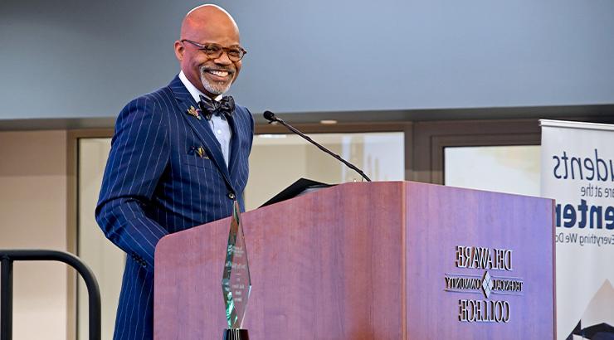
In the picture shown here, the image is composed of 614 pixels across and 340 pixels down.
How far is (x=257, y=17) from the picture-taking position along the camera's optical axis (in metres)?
12.0

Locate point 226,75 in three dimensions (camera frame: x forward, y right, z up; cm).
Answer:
(546, -23, 26)

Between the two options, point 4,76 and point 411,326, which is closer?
point 411,326

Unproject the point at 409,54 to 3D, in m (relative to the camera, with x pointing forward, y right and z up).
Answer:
(11.62, 0.61, 0.69)

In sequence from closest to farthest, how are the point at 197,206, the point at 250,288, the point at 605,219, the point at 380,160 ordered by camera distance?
the point at 250,288 → the point at 197,206 → the point at 605,219 → the point at 380,160

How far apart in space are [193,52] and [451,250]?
1.57m

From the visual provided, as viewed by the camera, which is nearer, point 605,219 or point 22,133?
point 605,219

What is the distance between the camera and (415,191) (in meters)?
3.99

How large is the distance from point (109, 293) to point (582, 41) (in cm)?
457

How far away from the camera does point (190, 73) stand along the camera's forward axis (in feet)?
18.0

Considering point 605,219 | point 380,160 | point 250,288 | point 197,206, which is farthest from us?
point 380,160

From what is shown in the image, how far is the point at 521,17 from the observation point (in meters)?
11.5

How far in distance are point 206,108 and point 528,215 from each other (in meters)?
1.15

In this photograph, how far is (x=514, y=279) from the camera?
14.6 ft

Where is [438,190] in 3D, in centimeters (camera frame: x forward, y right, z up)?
(410, 28, -4)

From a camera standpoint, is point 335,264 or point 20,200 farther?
point 20,200

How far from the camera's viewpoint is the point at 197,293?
426 centimetres

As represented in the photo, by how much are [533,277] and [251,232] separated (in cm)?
78

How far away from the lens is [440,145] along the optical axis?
13.5 metres

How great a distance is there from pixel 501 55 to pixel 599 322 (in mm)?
1654

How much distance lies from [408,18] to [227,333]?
324 inches

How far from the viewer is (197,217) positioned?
16.6 feet

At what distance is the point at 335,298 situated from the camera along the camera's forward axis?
13.0ft
